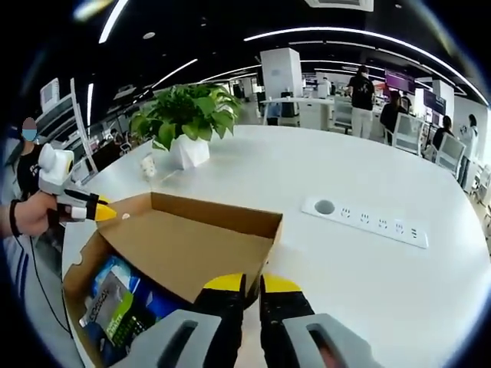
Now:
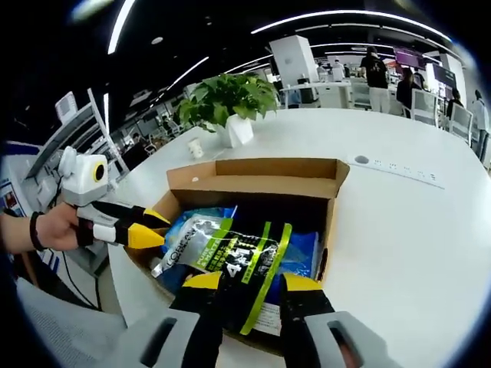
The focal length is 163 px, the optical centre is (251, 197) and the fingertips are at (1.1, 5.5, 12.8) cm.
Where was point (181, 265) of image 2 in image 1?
[98, 325]
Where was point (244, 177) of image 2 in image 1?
[179, 219]
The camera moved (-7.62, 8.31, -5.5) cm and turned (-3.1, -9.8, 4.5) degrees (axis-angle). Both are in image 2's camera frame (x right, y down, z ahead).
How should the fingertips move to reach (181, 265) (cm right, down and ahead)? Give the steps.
In image 1: (98, 325)
Lens distortion: too large to triangulate
Depth ≈ 17.5 cm
Right of the camera ≈ -8.7 cm
Down from the camera ≈ 8.4 cm
Offset = (right, down, depth) − fingertips = (-8.7, 8.4, 17.5) − (1.1, 5.5, 12.8) = (-9.8, 2.9, 4.7) cm
Between the fingers? no
